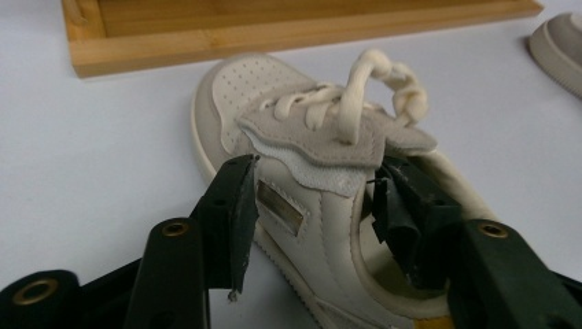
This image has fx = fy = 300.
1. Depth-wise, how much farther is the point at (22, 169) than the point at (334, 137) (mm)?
54 mm.
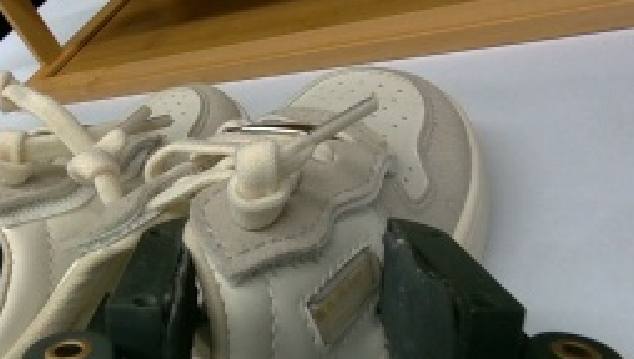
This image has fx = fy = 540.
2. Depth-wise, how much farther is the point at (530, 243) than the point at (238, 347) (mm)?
66 mm.
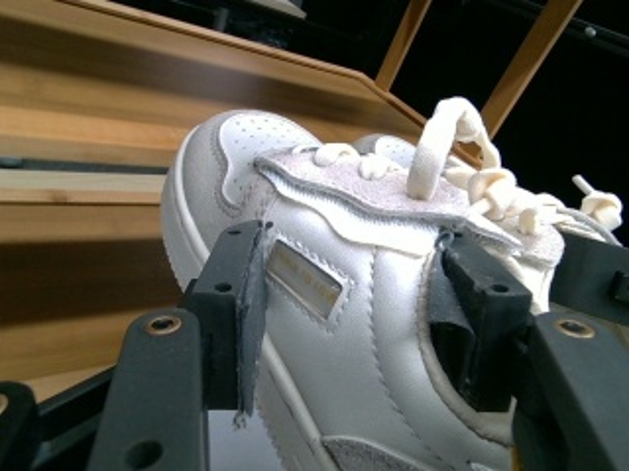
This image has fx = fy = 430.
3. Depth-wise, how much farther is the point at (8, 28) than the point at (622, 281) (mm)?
96 mm.
